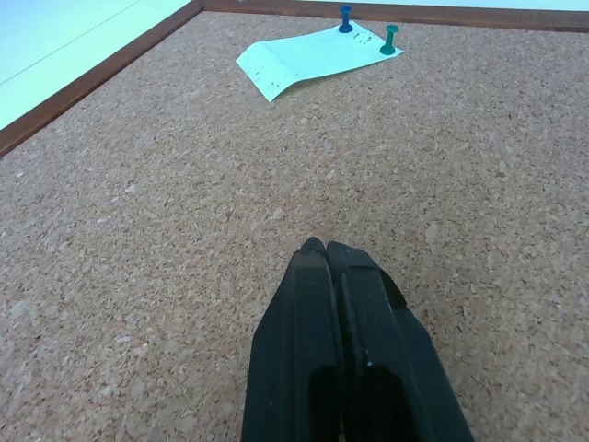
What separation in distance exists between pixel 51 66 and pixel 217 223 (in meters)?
0.224

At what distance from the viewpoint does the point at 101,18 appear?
304 mm

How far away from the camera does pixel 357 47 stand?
189 mm

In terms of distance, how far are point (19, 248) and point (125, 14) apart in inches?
10.17

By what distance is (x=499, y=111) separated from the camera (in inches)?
5.62

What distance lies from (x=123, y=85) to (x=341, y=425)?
0.204 meters

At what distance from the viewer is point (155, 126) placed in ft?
0.551

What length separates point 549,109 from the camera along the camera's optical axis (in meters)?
0.140

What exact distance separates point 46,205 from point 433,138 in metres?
0.154

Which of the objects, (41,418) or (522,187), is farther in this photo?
(522,187)

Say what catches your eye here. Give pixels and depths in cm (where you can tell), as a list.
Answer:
- green pin (391, 38): 18.1 cm
- blue pin (345, 12)

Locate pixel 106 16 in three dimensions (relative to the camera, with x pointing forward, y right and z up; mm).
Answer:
(306, -161, 178)

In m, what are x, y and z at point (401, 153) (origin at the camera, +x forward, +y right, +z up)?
(0.135, 0.040, 0.026)

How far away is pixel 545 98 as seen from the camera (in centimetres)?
14.4

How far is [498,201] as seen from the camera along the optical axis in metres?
0.115

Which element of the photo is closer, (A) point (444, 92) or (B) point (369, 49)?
(A) point (444, 92)

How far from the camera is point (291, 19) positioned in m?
0.225

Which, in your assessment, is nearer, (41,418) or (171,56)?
(41,418)
